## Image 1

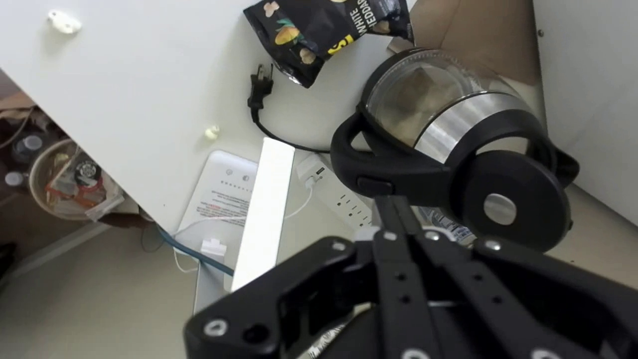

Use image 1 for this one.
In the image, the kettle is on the right.
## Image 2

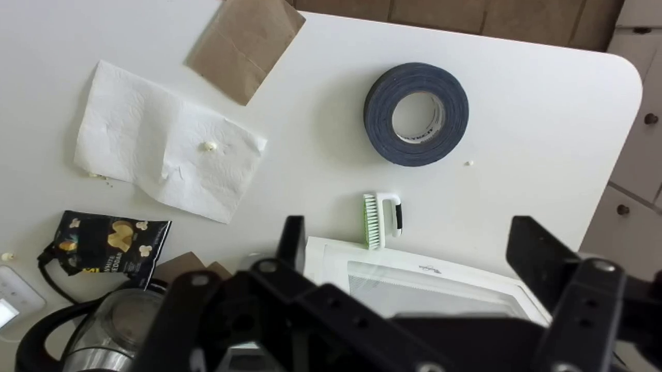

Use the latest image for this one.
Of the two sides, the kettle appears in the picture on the left.
